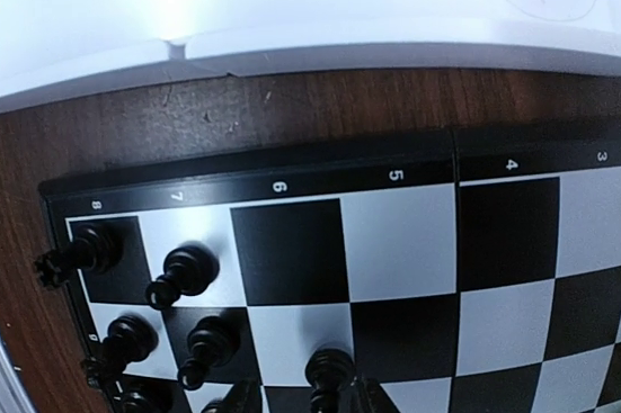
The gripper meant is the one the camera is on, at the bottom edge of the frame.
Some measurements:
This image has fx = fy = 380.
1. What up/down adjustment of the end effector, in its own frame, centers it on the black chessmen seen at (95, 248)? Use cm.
2.7 up
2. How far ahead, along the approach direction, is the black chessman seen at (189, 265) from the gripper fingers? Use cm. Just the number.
2.8
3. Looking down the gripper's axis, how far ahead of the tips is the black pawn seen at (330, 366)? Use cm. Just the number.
1.6
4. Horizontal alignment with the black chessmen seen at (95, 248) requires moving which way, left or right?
left
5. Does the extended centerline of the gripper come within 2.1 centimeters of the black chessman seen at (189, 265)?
no
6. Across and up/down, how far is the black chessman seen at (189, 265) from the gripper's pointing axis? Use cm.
3.4 left / 2.5 up
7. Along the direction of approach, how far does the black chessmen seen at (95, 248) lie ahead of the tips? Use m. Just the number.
0.032
